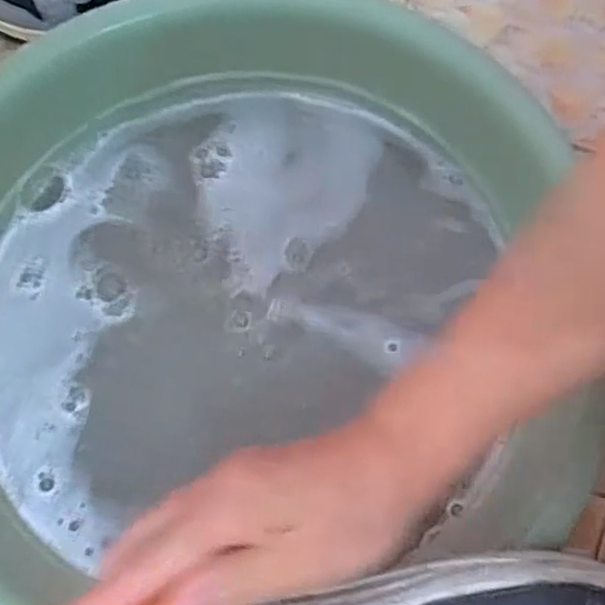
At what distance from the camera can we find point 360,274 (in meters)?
0.501

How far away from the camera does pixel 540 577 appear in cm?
32.2

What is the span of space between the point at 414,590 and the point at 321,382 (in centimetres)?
18.2

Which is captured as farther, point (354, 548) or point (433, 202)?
point (433, 202)

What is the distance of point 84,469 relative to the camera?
45.0 centimetres

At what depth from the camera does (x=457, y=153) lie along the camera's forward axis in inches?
20.17

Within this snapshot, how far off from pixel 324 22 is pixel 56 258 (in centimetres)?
25.6

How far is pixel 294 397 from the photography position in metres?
0.468

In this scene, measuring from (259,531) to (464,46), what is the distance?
36.0 cm

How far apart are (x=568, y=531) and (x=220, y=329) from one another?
0.983 feet

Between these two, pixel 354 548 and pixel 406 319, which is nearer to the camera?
pixel 354 548

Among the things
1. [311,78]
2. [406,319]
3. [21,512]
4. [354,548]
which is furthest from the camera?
[311,78]

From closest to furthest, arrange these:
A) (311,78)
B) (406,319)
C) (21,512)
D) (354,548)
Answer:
(354,548), (21,512), (406,319), (311,78)

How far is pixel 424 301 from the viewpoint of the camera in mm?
491

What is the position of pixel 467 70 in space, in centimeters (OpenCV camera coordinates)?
(11.4, -16.1, 47.8)

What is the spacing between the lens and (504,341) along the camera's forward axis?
0.959 feet

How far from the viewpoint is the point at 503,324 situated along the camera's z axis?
0.981ft

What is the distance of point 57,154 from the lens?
0.519 m

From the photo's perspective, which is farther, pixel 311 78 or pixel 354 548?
pixel 311 78

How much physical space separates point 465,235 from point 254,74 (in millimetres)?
205

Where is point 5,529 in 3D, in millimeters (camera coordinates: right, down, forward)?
(-175, 133, 414)

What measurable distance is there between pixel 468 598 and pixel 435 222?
28.4 centimetres

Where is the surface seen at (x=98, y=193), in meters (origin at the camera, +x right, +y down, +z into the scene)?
(-0.152, -0.081, 0.518)
